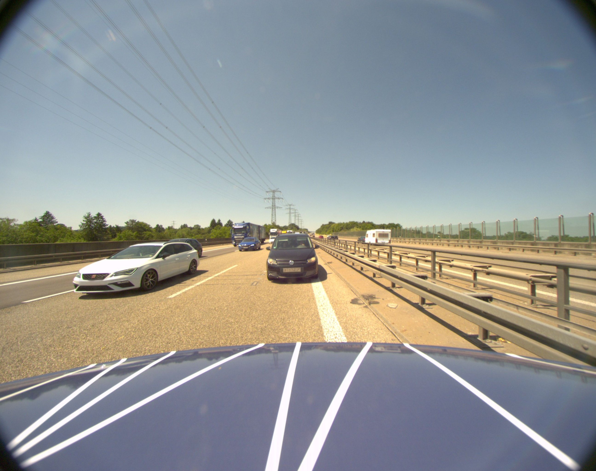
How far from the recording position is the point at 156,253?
747 cm

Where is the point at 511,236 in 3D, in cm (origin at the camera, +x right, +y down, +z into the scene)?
(2384, -11, 2349)

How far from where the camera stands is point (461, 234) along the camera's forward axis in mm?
30972

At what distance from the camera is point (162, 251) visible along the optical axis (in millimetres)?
7309

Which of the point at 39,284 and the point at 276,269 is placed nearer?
the point at 276,269

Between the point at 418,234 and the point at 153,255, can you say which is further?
the point at 418,234

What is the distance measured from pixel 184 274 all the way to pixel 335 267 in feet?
21.2

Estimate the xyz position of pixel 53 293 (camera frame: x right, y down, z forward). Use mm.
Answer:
(-8004, 1807, 6816)

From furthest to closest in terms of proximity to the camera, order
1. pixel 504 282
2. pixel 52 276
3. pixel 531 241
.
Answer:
pixel 531 241, pixel 52 276, pixel 504 282

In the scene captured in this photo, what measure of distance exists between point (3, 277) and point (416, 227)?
50.8 meters

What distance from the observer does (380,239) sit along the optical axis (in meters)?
29.5

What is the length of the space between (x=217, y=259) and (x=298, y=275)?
10.8 m

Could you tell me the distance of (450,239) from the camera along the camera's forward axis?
109 feet

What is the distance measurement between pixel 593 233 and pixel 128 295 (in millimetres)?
30878

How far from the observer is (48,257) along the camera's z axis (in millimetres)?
12980

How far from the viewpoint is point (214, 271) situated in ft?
33.8

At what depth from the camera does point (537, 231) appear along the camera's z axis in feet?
69.1

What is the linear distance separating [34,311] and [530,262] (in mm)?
22962

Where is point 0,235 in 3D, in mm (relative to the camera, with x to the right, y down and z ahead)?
(-107652, -944, 75522)

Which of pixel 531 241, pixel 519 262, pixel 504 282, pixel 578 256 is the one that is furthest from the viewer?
pixel 531 241

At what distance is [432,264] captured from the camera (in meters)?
7.50

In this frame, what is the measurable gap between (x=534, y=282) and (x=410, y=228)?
45.6m
